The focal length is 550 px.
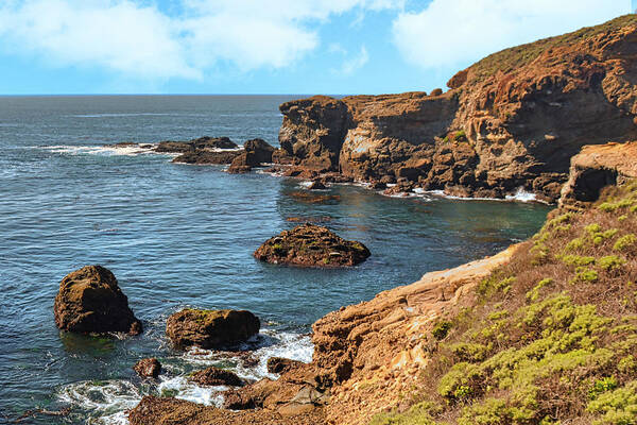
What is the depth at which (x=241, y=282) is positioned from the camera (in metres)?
42.0

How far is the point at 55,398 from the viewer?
2523 cm

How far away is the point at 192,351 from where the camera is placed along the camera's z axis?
99.5 feet

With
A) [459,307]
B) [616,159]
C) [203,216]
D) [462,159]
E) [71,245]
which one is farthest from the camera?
[462,159]

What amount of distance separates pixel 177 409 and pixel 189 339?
8.51 metres

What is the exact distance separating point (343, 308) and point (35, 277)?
28.0 m

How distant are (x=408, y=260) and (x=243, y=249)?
1503 centimetres

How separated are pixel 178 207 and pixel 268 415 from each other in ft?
167

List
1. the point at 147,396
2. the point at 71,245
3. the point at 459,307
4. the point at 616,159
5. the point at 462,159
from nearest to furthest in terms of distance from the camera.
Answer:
the point at 459,307 → the point at 147,396 → the point at 616,159 → the point at 71,245 → the point at 462,159

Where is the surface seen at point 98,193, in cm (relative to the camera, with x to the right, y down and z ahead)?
(-2993, -252, 7506)

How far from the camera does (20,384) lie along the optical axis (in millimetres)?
26516

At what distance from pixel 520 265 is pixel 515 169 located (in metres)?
58.4

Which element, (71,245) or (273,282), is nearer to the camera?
(273,282)

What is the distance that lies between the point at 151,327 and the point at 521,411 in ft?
85.9

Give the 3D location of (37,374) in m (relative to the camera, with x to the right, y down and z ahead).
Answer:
(-13.99, 8.07, 27.53)

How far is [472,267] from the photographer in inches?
928

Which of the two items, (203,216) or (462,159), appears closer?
(203,216)

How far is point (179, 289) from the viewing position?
40.2m

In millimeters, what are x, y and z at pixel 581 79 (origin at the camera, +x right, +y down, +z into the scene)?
(33918, -17199, 71312)

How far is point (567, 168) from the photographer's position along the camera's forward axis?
71562 millimetres

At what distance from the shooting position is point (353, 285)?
135ft

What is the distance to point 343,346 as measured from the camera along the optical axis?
73.4 feet

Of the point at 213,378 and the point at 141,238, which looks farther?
the point at 141,238
